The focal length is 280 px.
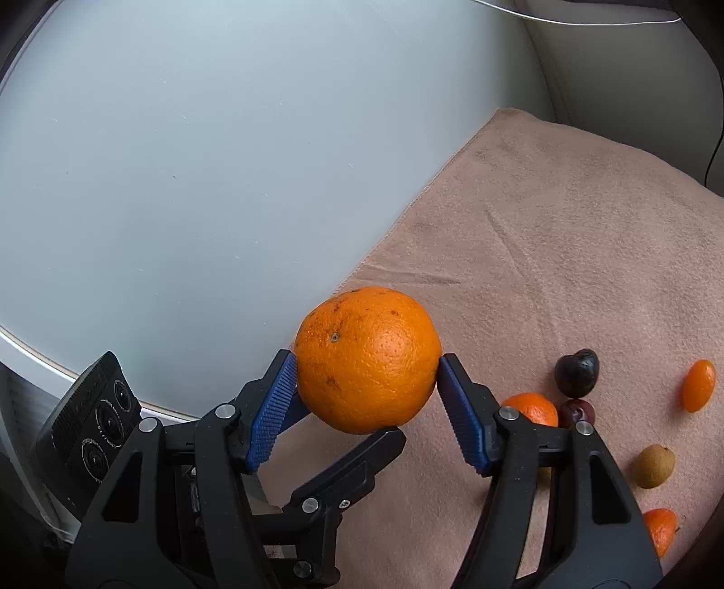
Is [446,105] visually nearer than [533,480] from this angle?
No

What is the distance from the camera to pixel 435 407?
0.16m

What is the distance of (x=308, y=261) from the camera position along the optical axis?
22.5cm

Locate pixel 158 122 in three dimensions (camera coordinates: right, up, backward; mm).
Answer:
(-128, 101, -114)

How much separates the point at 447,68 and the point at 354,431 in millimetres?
288

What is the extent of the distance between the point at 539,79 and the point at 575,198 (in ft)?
0.82

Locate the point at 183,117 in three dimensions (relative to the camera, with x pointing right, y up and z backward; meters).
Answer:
(-0.112, 0.105, -0.123)

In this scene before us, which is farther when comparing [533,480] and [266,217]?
[266,217]

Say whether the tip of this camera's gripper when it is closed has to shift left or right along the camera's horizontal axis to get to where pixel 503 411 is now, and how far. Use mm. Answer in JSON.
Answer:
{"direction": "right", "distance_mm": 44}

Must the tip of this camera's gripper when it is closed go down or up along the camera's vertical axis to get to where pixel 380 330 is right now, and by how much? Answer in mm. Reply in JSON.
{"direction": "up", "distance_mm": 19}

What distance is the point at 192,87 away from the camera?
115mm

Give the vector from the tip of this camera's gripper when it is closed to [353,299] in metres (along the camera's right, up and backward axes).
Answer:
(-0.006, 0.031, 0.004)

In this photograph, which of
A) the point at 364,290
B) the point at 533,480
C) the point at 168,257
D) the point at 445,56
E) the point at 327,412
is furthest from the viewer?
the point at 445,56

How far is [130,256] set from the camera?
0.14 metres

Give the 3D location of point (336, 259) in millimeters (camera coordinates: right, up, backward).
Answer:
(-23, 23, -240)

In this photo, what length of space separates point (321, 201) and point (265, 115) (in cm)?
8.0

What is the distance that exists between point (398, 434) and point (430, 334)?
4.5cm

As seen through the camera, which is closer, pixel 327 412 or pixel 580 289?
pixel 327 412

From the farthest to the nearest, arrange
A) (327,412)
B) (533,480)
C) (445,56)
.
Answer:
(445,56)
(327,412)
(533,480)

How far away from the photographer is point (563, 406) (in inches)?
4.34

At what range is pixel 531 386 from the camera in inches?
5.26

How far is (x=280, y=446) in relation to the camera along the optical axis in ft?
0.71

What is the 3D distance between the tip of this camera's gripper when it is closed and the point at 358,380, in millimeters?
26

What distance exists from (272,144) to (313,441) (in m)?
0.23

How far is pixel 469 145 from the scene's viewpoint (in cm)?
24.4

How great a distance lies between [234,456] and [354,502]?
0.06m

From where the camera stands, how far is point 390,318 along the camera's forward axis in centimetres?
11.4
